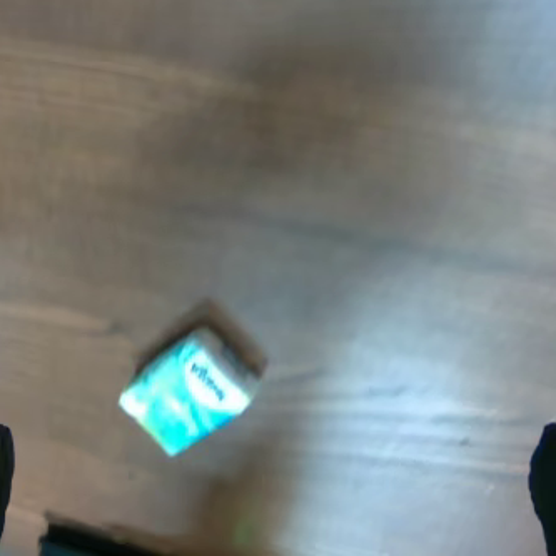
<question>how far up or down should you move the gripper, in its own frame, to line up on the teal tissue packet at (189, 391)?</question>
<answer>14.1cm down</answer>
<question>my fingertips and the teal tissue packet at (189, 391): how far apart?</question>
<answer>23.6cm</answer>
